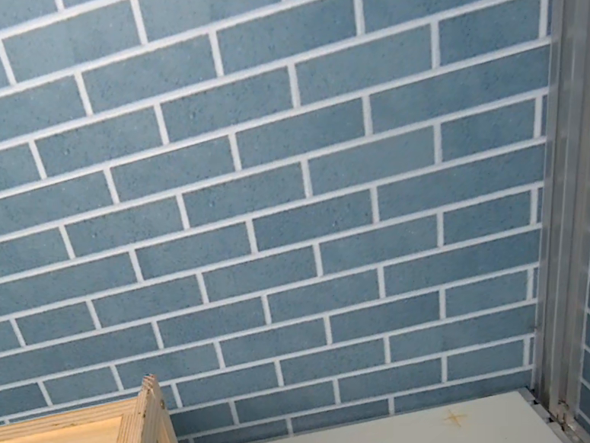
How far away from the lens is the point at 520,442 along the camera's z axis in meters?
0.563

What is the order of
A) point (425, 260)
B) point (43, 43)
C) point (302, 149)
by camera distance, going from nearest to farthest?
point (43, 43)
point (302, 149)
point (425, 260)

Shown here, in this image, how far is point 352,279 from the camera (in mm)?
579

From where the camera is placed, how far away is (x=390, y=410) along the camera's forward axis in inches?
25.42

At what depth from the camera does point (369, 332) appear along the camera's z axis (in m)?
0.603

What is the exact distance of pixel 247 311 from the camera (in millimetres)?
566

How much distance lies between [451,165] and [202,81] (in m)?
0.255

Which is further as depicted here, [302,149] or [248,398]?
[248,398]

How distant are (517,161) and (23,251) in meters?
0.505

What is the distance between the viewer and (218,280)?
550mm

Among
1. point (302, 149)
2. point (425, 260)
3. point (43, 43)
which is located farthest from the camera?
point (425, 260)

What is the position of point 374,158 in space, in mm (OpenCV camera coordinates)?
(72, -52, 543)

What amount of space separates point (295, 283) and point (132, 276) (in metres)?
0.177

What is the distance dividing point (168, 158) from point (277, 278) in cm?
16.6

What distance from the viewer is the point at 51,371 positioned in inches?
21.43

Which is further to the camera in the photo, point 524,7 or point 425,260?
point 425,260

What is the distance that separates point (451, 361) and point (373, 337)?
10.2 cm

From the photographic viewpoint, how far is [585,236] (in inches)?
22.79

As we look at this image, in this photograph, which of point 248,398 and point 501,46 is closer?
point 501,46

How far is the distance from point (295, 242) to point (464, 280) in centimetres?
19.2

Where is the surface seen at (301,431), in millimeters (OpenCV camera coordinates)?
(8, 246, 631)

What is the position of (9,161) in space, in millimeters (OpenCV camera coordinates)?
(-278, -57, 471)

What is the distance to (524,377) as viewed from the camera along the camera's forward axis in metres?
0.664
